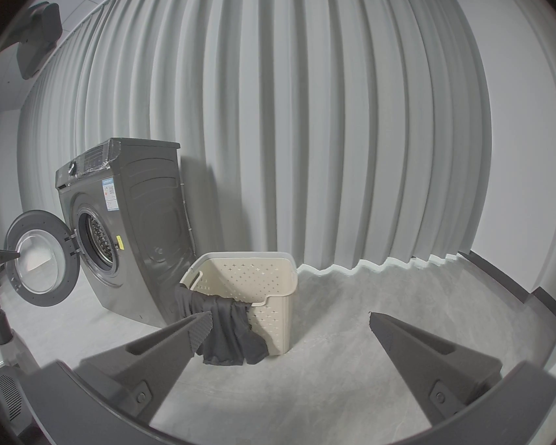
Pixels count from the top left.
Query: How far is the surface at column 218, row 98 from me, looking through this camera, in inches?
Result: 30.8 inches
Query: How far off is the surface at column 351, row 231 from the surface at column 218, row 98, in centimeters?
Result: 109.5 centimeters
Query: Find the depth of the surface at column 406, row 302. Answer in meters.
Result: 0.745 meters
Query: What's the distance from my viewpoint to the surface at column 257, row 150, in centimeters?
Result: 87.4 centimeters
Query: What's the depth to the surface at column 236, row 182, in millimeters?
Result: 999 millimeters
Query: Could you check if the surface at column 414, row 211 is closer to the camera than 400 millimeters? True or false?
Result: false
